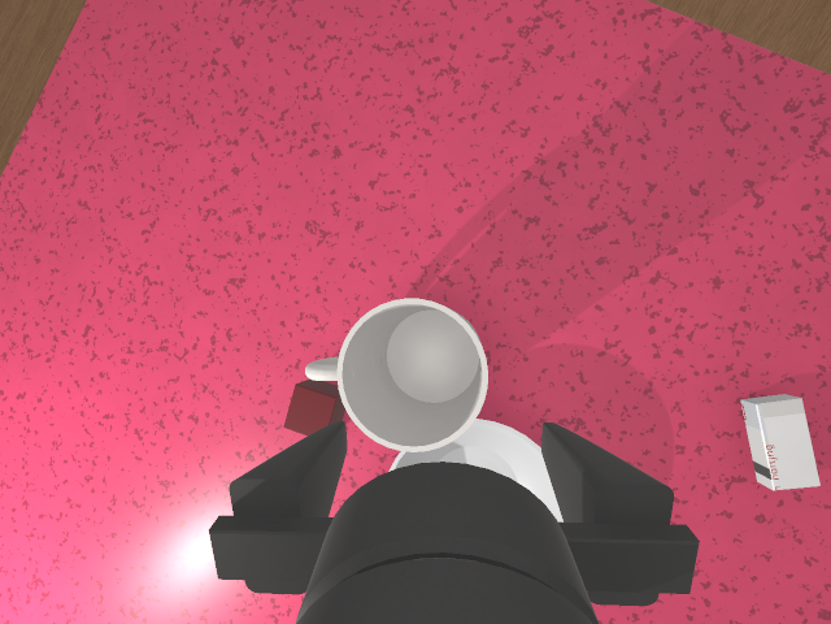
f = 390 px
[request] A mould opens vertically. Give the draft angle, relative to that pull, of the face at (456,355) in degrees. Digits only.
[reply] 90
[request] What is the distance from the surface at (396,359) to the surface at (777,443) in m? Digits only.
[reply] 0.27
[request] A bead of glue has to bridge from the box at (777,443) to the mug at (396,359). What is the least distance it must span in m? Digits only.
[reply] 0.19
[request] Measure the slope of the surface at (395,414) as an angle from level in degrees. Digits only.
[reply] 90
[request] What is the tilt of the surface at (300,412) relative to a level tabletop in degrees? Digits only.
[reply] 0
